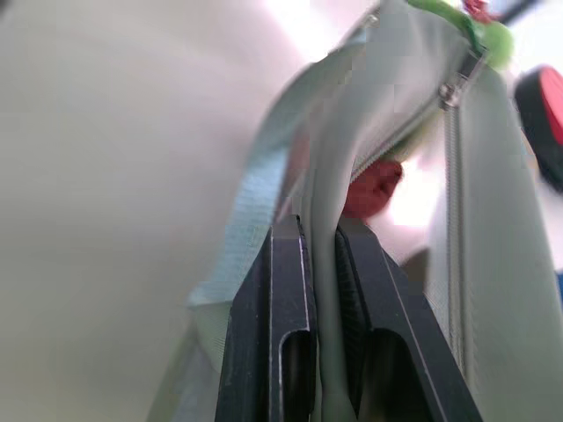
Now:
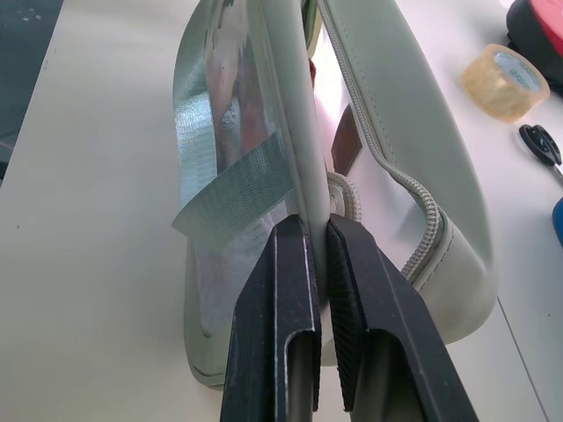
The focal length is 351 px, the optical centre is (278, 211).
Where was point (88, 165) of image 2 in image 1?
[38, 144]
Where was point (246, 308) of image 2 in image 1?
on the gripper
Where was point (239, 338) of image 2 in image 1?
on the gripper
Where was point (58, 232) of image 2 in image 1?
out of view
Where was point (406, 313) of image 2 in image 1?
on the gripper
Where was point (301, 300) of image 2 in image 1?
on the gripper
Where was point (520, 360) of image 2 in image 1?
out of view
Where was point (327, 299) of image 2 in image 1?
on the gripper
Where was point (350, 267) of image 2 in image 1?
on the gripper
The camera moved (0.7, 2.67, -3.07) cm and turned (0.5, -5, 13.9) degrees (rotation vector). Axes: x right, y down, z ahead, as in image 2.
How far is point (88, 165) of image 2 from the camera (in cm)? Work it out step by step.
Match in image 1: (38, 144)
Lens distortion: small
Corrected for the turn = (38, 144) rotated by (-0.5, 5, -13.9) degrees = (72, 203)
Shift in y = 203 − 165 = 38 px
Pixels from centre = 203 − 211 = -8 px
Depth = (focal length × move down − pixels from centre × move ahead) / shift = (351 × 2.67 − (-8) × (-3.07)) / 38 = (937.17 − 24.56) / 38 = 912.61 / 38 = 24.0 cm
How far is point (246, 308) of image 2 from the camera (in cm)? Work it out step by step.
Match in image 1: it moves with the camera, so can't triangulate
Estimated depth ≈ 6.5 cm
